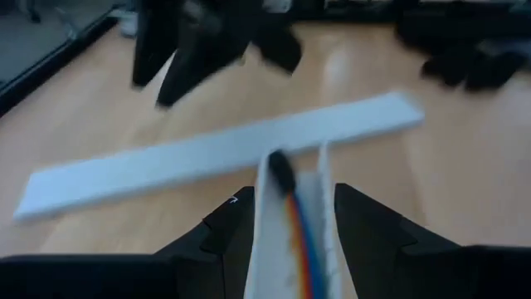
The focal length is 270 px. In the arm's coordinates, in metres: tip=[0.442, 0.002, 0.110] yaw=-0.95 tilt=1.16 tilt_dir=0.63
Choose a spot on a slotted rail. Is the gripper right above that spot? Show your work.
Slotted rail: at (264, 249)
Where the gripper would land: (285, 293)
Offset right in the picture ≈ -0.015 m
Offset up in the picture ≈ 0.030 m
Picture right, in the arm's axes = (cos(yaw), sin(yaw)) = (cos(-0.95), sin(-0.95)) = (0.582, -0.813)
Picture up, in the arm's axes = (-sin(yaw), cos(yaw)) = (0.813, 0.582)
Move = offset right × picture right + offset up × picture up = -0.015 × (0.582, -0.813) + 0.030 × (0.813, 0.582) = (0.016, 0.030) m
New position = tip + move = (0.442, 0.002) + (0.016, 0.030) = (0.458, 0.032) m
Distance to move = √(0.016² + 0.030²) = 0.034 m
Lined up (within 0.02 m)? 0.034 ≥ 0.02, so no
